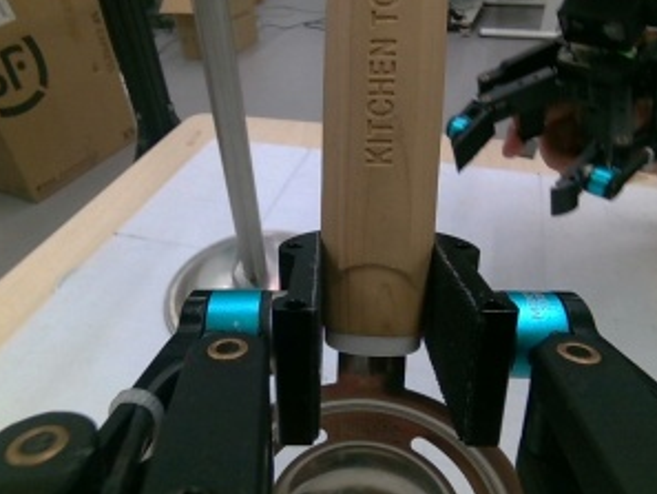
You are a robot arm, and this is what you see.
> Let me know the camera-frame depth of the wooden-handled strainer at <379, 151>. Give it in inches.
approximately 3.3 inches
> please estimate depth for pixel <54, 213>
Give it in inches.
approximately 62.6 inches
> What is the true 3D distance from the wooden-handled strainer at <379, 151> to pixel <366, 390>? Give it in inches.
approximately 1.8 inches
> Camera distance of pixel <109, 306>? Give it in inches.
approximately 14.9 inches
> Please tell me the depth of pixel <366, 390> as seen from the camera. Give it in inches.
approximately 3.6 inches
